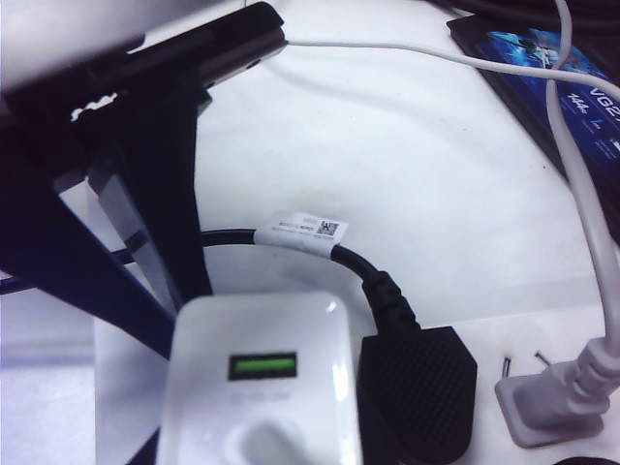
how far is it the spot at pixel (391, 333) to the spot at pixel (449, 285)
I need it in inches. Just the number.
2.5
Say whether the spot at pixel (449, 285) sits closer to the lens than the spot at pixel (330, 20) does. (yes/no)
yes
If I drew a straight line from the spot at pixel (270, 79) to the spot at pixel (330, 20), how long would it be (inches)? Just the number.
2.8
Depth check: which is nearer the camera, the spot at pixel (63, 133) or the spot at pixel (270, 79)?
spot at pixel (63, 133)
Please report the distance between the lens and the spot at pixel (391, 333). I need it in inches. Just the number.
5.6
